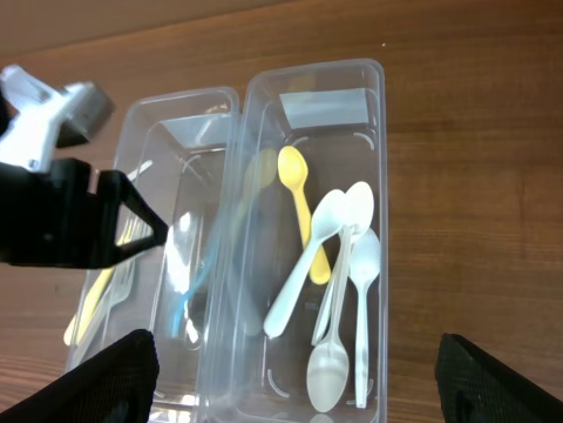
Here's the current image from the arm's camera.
(1) i need the depth for the spot at pixel (436, 142)
A. 40 cm B. 128 cm C. 22 cm D. 72 cm
Solution: A. 40 cm
(2) Can you estimate how far the spot at pixel (128, 310) is from the spot at pixel (436, 142)?
A. 9 cm B. 14 cm C. 39 cm D. 24 cm
Solution: C. 39 cm
(3) What distance is the spot at pixel (283, 21) from the camera at?
A. 109 cm B. 53 cm
Solution: B. 53 cm
(4) Give me the range from the camera to the spot at pixel (128, 310).
A. 26 cm B. 44 cm
Solution: B. 44 cm
(5) How far into the scene is the spot at pixel (520, 67), counting from the camera?
A. 159 cm B. 40 cm C. 316 cm D. 80 cm
Solution: B. 40 cm
